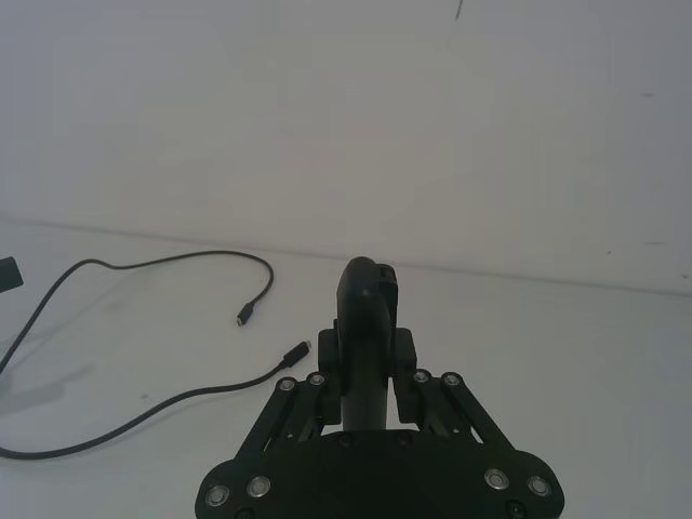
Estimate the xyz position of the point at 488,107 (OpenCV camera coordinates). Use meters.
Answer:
(0.158, -0.171, 0.476)

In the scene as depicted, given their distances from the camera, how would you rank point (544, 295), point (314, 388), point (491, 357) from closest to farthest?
point (314, 388)
point (491, 357)
point (544, 295)

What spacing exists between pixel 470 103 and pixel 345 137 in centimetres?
15.2

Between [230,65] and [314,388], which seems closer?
[314,388]

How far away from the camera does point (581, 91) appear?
447 mm

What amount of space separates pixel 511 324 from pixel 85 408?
424 mm

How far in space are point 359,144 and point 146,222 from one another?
0.349 meters

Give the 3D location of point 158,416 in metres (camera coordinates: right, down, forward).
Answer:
(-0.161, 0.134, 0.358)

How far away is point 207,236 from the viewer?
24.87 inches

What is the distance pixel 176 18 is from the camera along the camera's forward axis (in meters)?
0.488

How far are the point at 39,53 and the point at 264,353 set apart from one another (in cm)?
48.2

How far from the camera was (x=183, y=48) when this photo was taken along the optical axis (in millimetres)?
502

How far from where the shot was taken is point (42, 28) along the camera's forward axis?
0.516 meters

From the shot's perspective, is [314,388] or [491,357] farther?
[491,357]

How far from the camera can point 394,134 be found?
513mm

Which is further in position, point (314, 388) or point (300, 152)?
point (300, 152)

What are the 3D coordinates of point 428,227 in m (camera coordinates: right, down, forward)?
(0.106, -0.042, 0.562)

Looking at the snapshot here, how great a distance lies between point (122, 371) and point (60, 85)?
1.316 ft

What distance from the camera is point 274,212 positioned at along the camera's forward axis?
0.596 m

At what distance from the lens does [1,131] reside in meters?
0.599

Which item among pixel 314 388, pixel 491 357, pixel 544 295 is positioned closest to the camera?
pixel 314 388

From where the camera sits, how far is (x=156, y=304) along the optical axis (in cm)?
48.5

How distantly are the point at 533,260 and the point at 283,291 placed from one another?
0.320 meters
